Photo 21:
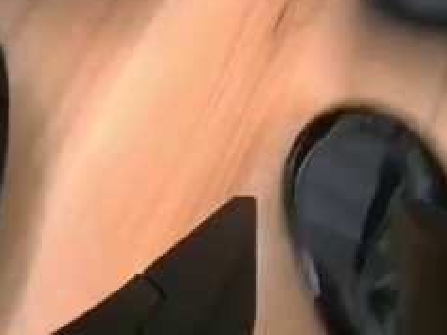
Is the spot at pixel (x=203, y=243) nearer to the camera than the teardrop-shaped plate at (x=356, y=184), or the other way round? The spot at pixel (x=203, y=243).
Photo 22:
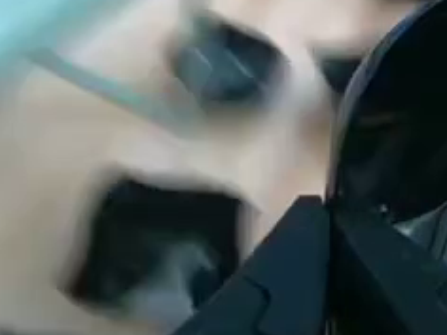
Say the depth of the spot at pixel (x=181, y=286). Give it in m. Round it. 0.33 metres.
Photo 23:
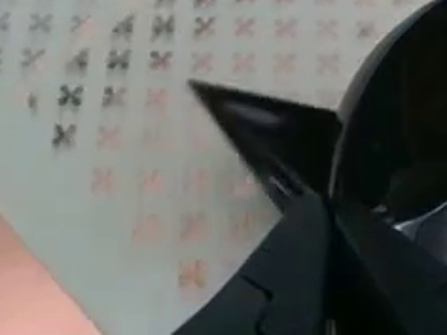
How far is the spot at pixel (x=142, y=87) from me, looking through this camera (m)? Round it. 0.16 metres.
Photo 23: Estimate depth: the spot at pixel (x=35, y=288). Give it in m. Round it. 0.30 metres.
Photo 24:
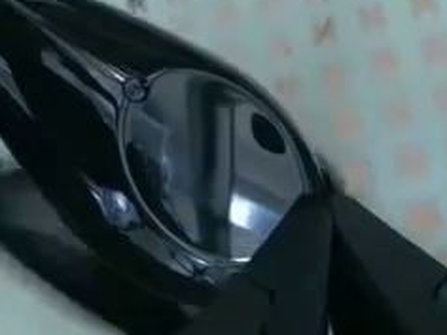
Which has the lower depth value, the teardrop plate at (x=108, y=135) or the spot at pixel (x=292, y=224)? The spot at pixel (x=292, y=224).
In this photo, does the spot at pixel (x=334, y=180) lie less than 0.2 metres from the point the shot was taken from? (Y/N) Y.
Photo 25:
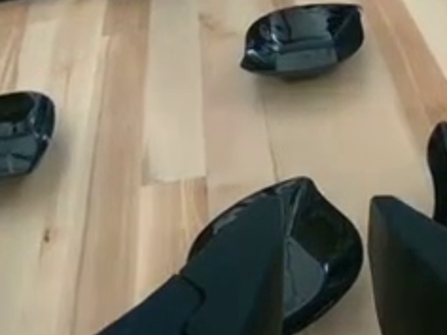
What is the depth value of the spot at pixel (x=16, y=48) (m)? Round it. 0.56 metres.
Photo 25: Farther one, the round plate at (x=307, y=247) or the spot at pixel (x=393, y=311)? The round plate at (x=307, y=247).
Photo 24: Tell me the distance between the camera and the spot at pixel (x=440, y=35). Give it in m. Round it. 0.13 metres.
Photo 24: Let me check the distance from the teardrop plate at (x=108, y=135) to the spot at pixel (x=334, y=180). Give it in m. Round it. 0.05 metres.
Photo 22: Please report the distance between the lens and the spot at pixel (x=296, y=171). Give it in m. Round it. 0.42 metres.
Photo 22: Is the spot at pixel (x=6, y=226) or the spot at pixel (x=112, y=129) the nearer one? The spot at pixel (x=6, y=226).
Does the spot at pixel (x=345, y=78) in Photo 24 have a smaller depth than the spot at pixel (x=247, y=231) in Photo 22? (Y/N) Y.
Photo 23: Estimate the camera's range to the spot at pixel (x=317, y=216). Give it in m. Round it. 0.10 metres.
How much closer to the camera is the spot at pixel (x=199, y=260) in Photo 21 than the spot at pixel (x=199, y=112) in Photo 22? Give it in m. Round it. 0.37 metres.
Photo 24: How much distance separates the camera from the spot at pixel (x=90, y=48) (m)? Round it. 0.12 metres.
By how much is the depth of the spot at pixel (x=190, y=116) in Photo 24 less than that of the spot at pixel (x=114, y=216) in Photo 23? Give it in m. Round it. 0.03 metres.
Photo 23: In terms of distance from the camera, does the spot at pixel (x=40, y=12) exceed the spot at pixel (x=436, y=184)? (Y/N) Y.
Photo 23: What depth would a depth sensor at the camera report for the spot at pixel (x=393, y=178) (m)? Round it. 0.11 metres.
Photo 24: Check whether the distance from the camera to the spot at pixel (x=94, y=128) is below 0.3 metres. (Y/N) Y.
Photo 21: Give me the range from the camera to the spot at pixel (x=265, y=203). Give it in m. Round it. 0.16 metres.
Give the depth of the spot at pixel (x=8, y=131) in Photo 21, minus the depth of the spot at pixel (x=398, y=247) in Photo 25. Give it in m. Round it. 0.06 metres.
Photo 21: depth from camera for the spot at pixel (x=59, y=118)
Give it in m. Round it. 0.16 metres.
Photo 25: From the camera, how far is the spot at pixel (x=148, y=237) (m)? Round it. 0.38 metres.
